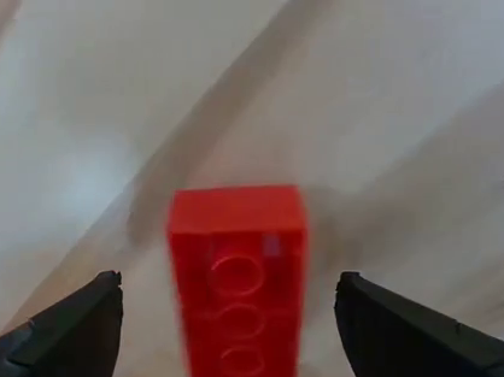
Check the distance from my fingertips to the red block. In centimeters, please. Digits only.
1.3
